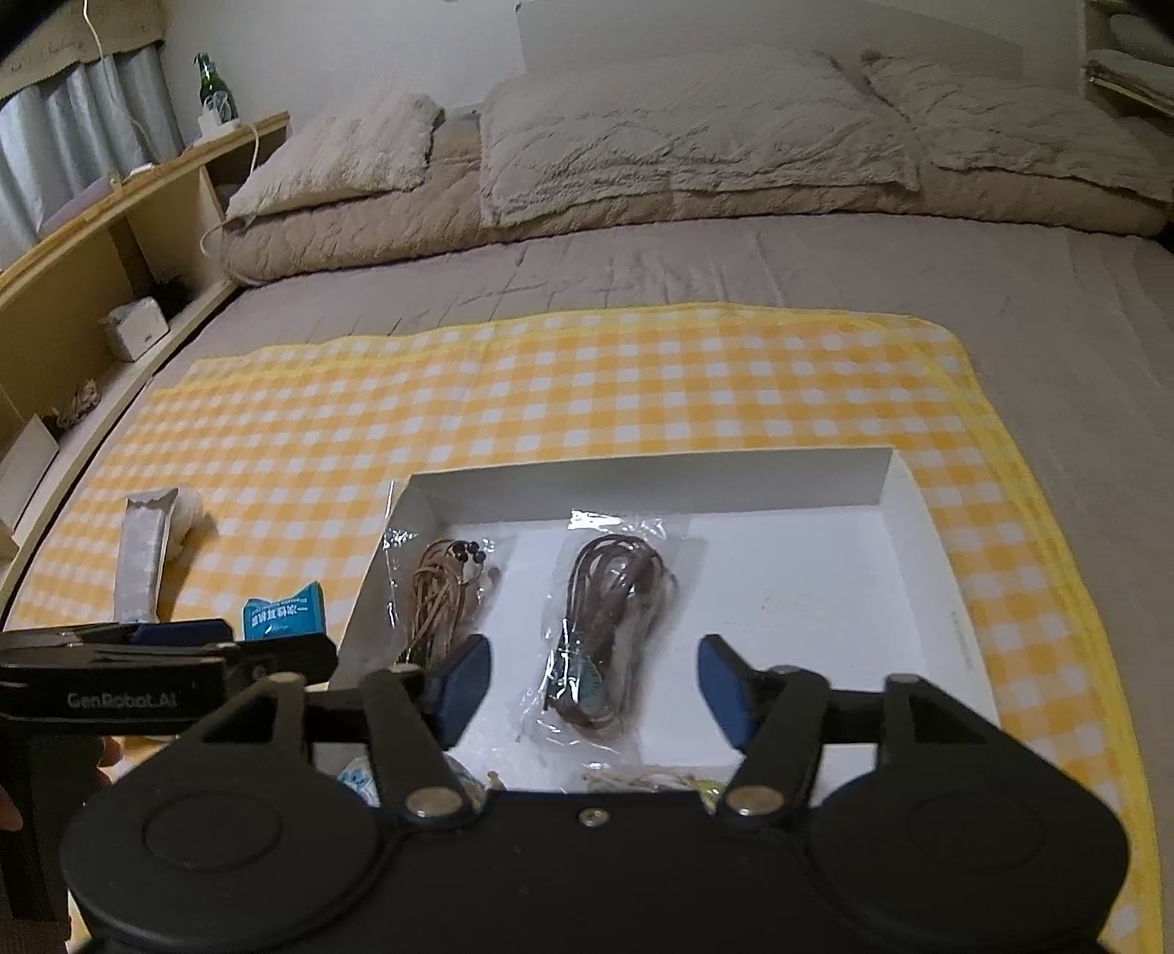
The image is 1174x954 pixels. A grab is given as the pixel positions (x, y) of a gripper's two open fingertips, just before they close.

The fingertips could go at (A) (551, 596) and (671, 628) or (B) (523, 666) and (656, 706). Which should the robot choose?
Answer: A

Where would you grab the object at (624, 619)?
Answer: [[548, 615], [667, 644]]

